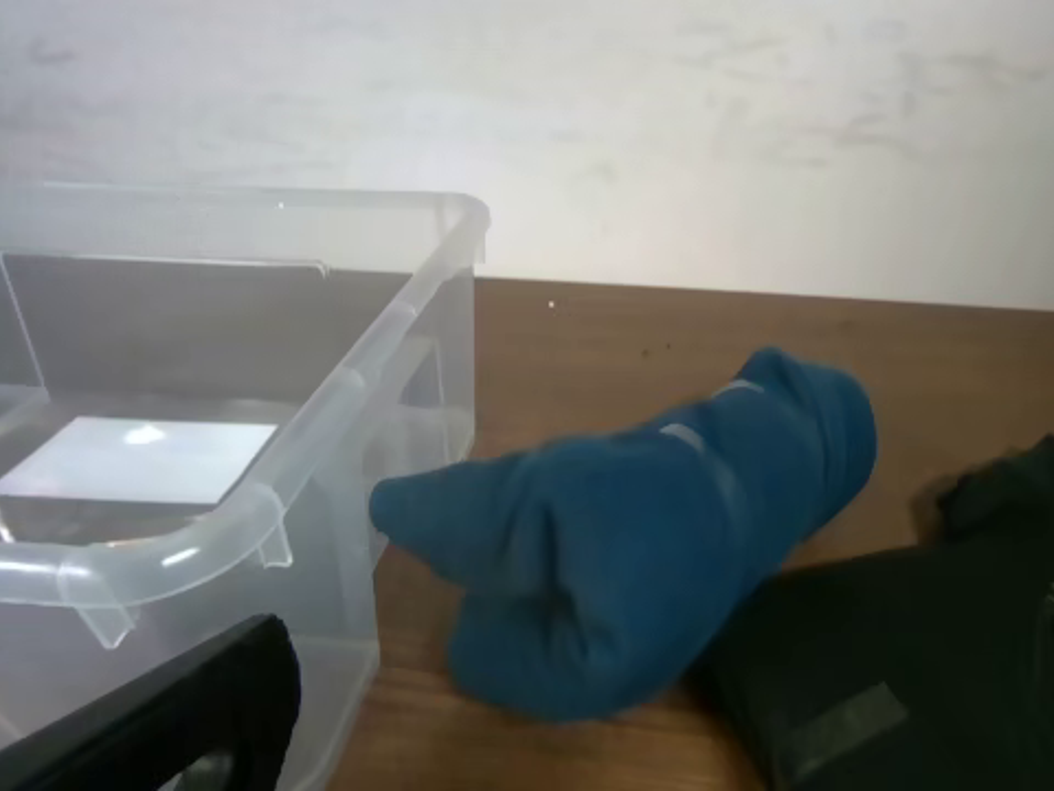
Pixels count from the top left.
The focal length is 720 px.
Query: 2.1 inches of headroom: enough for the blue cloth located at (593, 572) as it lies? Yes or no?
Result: no
